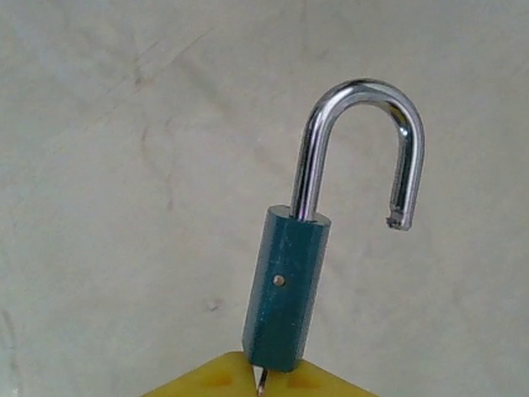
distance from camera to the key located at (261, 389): 0.078m
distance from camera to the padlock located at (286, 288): 0.079m
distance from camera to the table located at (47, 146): 0.178m
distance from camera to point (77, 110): 0.182m
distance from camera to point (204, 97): 0.191m
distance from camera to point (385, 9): 0.211m
